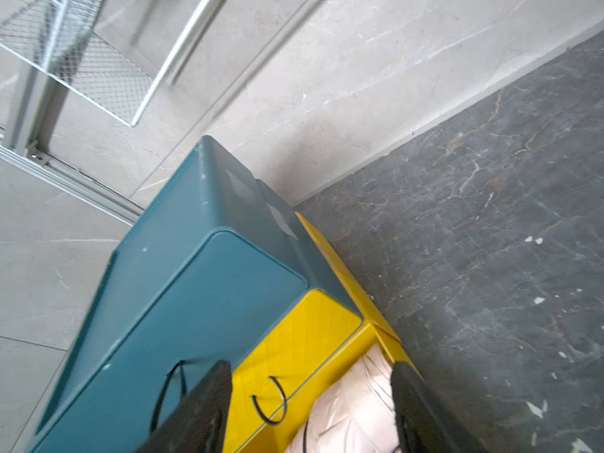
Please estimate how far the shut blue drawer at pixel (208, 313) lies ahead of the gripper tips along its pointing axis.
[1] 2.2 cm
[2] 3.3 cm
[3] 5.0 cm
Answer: [3] 5.0 cm
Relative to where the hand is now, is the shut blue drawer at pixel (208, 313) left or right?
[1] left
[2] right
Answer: [1] left
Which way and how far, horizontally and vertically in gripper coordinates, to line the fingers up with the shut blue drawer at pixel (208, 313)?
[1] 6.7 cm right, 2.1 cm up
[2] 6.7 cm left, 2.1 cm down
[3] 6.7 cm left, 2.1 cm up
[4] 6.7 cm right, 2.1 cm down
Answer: [2] 6.7 cm left, 2.1 cm down
